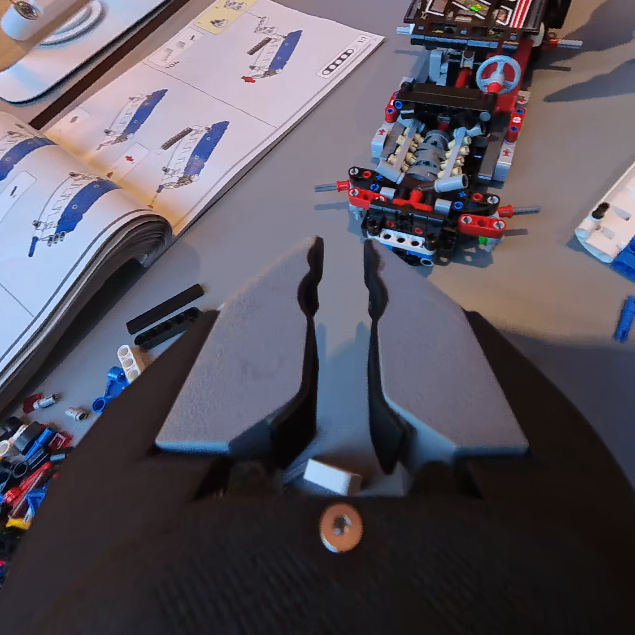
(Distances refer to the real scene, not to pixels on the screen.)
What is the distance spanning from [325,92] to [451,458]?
292mm

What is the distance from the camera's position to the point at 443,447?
66mm

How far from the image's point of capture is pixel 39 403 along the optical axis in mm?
219

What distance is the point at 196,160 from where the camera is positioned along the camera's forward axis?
26.4 centimetres

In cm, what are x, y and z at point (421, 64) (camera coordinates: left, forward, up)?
(-8.5, 26.5, 20.7)

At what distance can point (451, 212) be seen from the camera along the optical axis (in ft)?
0.618

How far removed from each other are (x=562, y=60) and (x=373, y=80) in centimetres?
14.3

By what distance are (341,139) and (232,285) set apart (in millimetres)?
134

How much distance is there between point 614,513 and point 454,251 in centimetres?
16.8

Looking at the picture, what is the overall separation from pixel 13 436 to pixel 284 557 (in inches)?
8.93

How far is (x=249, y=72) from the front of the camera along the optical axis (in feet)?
0.980

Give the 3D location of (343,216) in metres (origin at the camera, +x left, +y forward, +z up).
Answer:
(-0.018, 0.229, 0.068)

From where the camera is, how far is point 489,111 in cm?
17.1

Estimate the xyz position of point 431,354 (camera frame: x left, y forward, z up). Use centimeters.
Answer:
(-2.6, 8.2, -0.8)

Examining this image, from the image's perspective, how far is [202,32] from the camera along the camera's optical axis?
13.12 inches

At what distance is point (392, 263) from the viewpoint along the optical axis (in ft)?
0.367

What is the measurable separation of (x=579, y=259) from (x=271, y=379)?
0.636 ft

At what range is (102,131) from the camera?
0.301m
